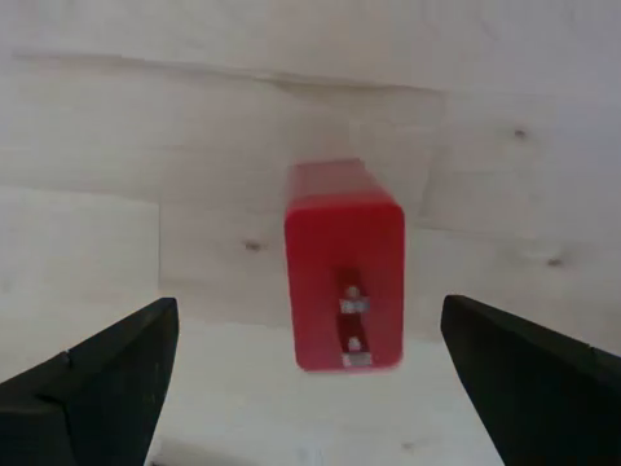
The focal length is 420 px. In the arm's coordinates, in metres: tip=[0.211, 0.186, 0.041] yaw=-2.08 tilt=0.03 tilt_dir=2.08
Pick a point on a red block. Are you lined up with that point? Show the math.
Red block: at (344, 264)
Where the gripper would land: (308, 310)
Gap right in the image: about 0.007 m
Gap up in the image: about 0.018 m
Image right, in the arm's axes = (cos(yaw), sin(yaw)) = (cos(-2.08), sin(-2.08)) = (-0.487, -0.873)
Image up, in the arm's axes = (-sin(yaw), cos(yaw)) = (0.873, -0.487)
Move = gap right * image right + gap up * image up = 0.007 * (-0.487, -0.873) + 0.018 * (0.873, -0.487) = (0.012, -0.015) m
Goal = tip + move = (0.211, 0.186) + (0.012, -0.015) = (0.223, 0.171) m
Length of the move = sqrt(0.012^2 + (-0.015)^2) = 0.019 m
Lined up (within 0.02 m)? 0.019 < 0.02, so yes
